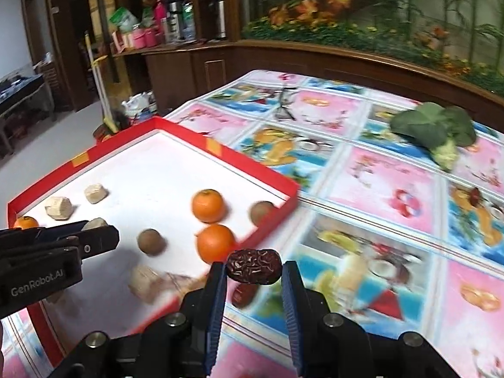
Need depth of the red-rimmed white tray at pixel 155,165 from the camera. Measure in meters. It's about 0.311 meters away.
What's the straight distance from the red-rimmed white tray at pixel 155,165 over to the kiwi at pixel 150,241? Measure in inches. Looks like 5.4 inches.
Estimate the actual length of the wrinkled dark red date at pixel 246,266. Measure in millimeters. Approximately 24 millimeters.
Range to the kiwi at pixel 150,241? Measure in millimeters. Maybe 205 millimeters.
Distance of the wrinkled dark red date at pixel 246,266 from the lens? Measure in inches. The wrinkled dark red date at pixel 246,266 sits about 4.4 inches away.
